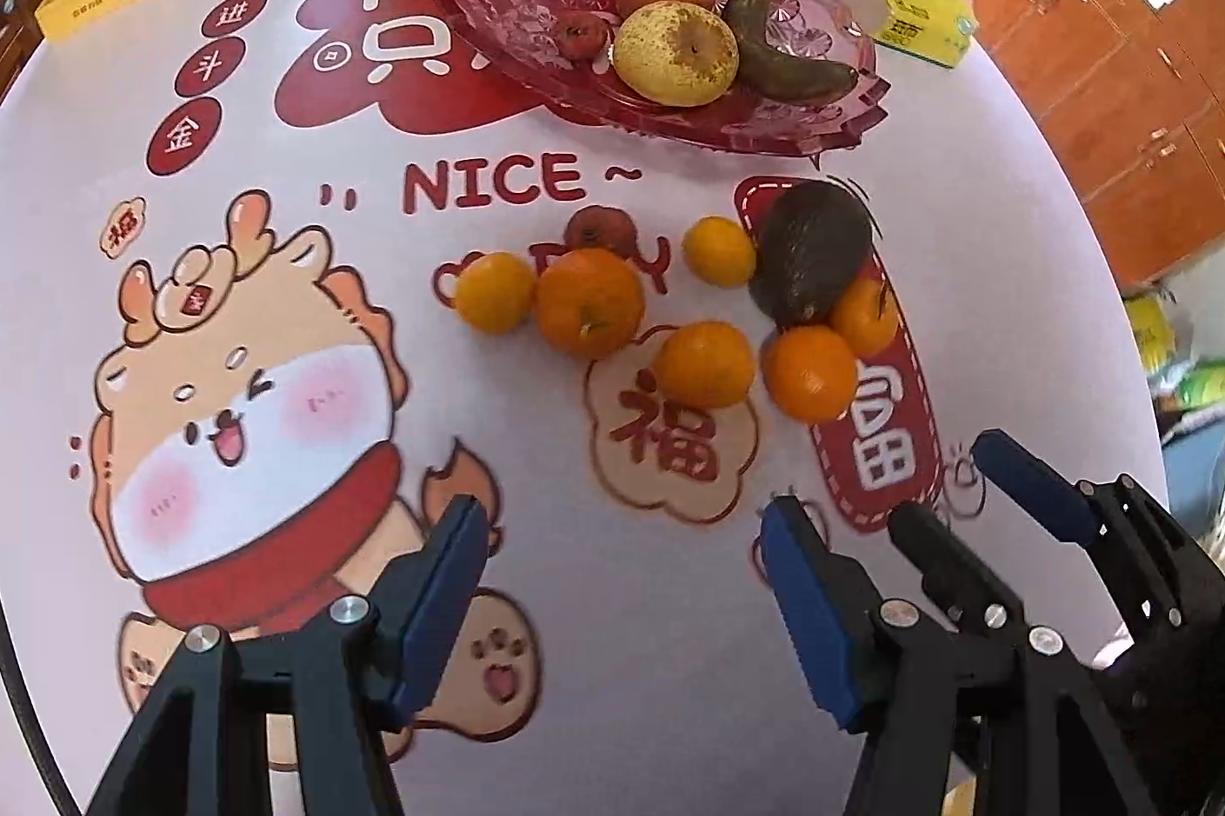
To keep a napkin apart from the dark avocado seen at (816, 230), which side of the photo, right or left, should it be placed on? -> left
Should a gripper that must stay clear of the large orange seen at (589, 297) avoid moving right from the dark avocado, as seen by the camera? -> no
